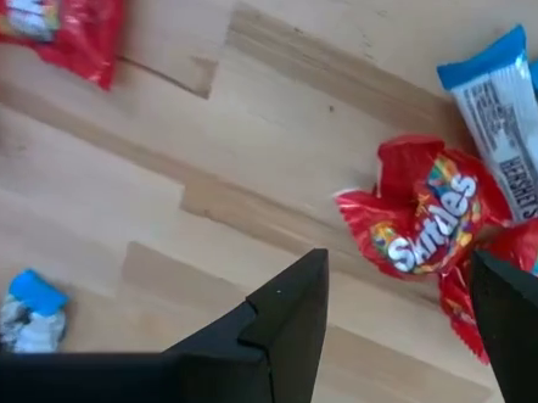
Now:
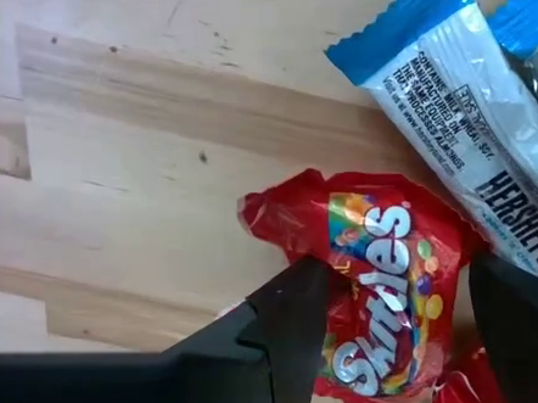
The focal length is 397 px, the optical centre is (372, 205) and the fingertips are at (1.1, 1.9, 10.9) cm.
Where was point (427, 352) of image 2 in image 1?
[450, 260]
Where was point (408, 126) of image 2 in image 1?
[471, 119]
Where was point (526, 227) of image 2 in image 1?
[522, 192]
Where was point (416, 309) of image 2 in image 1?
[456, 238]
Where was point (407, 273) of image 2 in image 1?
[460, 217]
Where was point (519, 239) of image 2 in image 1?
[516, 198]
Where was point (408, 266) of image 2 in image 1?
[463, 213]
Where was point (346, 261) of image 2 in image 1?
[427, 194]
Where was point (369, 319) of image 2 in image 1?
[421, 230]
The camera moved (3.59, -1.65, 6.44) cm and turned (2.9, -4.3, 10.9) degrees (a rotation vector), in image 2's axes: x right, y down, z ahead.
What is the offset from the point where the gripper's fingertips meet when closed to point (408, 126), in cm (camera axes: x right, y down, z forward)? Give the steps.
In image 1: (471, 119)
Lens distortion: small
With the camera's turn undone = (471, 119) rotated by (-2.9, 4.3, -10.9) degrees = (485, 118)
Shift in x = 485 - 408 = 77 px
Pixels from centre = 485 - 372 = 113 px
Depth = (focal length * move right - pixels from centre * move ahead) / shift = (397 * 3.59 - 113 * 6.44) / 77 = (1425.23 - 727.72) / 77 = 697.51 / 77 = 9.1 cm
Right of the camera = (x - centre x) * depth / focal length = (408 - 372) * 9.1 / 397 = 0.8 cm
Down from the camera = (y - centre y) * depth / focal length = (126 - 205) * 9.1 / 397 = -1.8 cm
From the fingertips = (right, down, depth) - fingertips = (0.8, -1.8, 9.1) - (1.1, 1.9, 10.9) = (-0.3, -3.7, -1.8) cm
Between the fingers? no
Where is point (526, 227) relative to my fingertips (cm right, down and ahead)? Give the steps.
In image 1: (522, 192)
Lens distortion: small
With the camera's turn undone = (522, 192) rotated by (-2.9, 4.3, -10.9) degrees = (553, 180)
Shift in y = 180 - 227 = -47 px
Pixels from centre = 180 - 205 = -25 px
Depth = (focal length * move down - pixels from centre * move ahead) / shift = (397 * (-1.65) - (-25) * 6.44) / (-47) = (-655.05 - (-161)) / (-47) = -494.05 / (-47) = 10.5 cm
Right of the camera = (x - centre x) * depth / focal length = (526 - 372) * 10.5 / 397 = 4.1 cm
Down from the camera = (y - centre y) * depth / focal length = (227 - 205) * 10.5 / 397 = 0.6 cm
From the fingertips = (right, down, depth) - fingertips = (4.1, 0.6, 10.5) - (1.1, 1.9, 10.9) = (3.0, -1.3, -0.4) cm
Between the fingers? maybe
